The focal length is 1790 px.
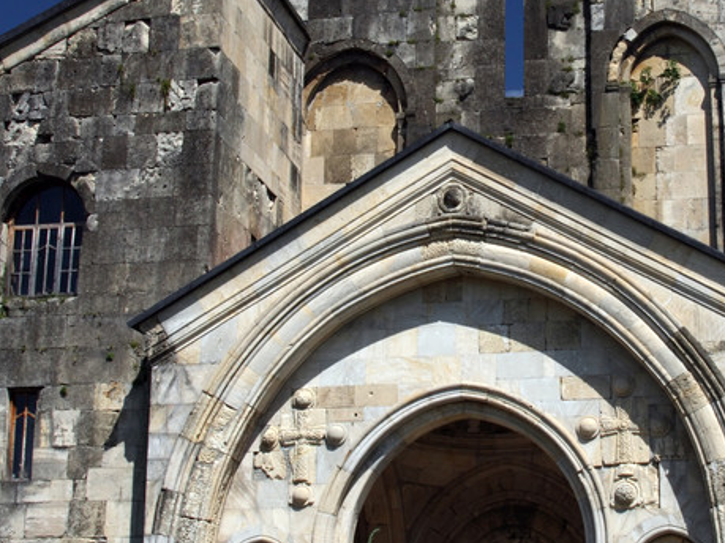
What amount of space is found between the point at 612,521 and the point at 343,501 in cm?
295

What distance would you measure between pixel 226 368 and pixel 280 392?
68cm

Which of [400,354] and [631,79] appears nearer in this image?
[400,354]

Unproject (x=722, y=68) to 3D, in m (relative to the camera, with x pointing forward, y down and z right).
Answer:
(23.40, -2.68, 4.76)

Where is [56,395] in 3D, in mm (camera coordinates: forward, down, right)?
(21905, 1478, -3653)

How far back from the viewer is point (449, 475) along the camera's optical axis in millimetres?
22599

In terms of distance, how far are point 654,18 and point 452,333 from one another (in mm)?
6371

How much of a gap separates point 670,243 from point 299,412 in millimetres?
4467

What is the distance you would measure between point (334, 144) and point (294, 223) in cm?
500

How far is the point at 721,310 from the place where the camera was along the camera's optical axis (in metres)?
18.6

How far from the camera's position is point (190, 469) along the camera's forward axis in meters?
19.6

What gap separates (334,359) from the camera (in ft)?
65.5

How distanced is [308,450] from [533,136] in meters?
6.10

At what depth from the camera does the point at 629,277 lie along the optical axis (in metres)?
19.0

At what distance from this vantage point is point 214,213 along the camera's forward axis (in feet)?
71.7

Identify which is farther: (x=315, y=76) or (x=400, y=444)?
(x=315, y=76)

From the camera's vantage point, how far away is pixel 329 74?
81.3 feet

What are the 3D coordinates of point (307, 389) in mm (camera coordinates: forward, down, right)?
(19884, 1290, -602)

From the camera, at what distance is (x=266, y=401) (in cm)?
1981

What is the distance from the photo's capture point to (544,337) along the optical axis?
19.5 m

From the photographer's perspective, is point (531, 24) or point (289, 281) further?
point (531, 24)
